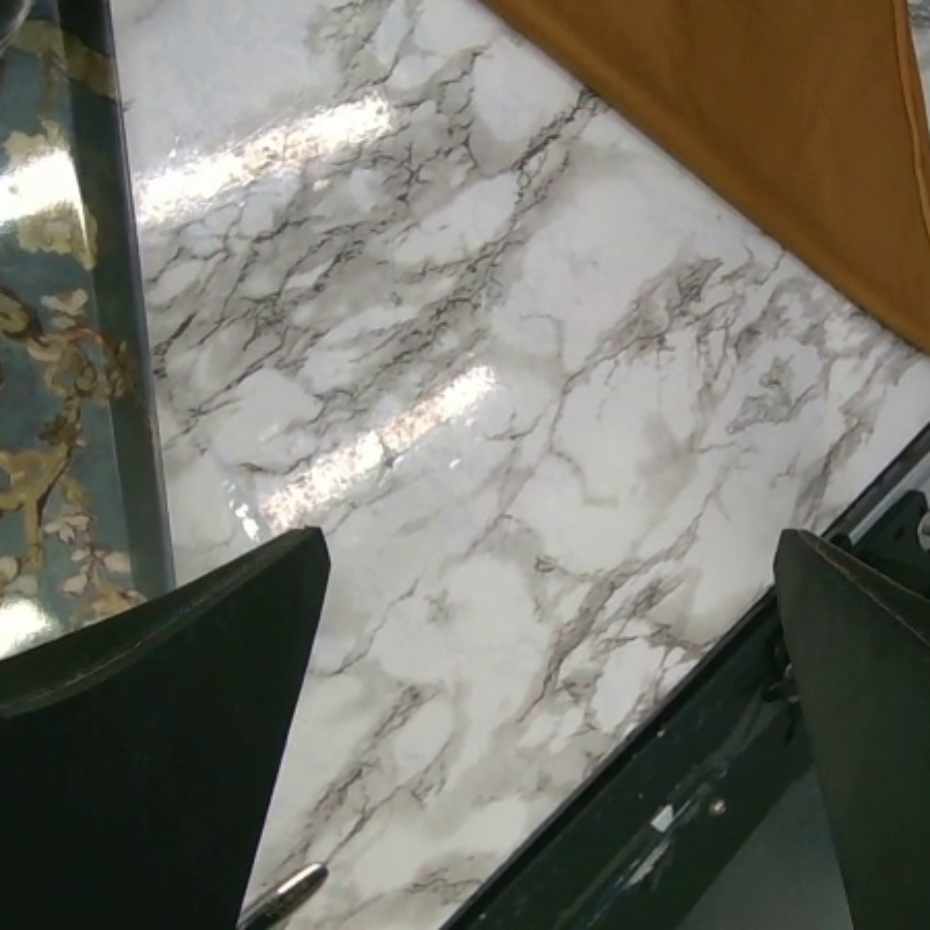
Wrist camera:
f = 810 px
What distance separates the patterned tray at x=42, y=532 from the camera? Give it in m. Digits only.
0.270
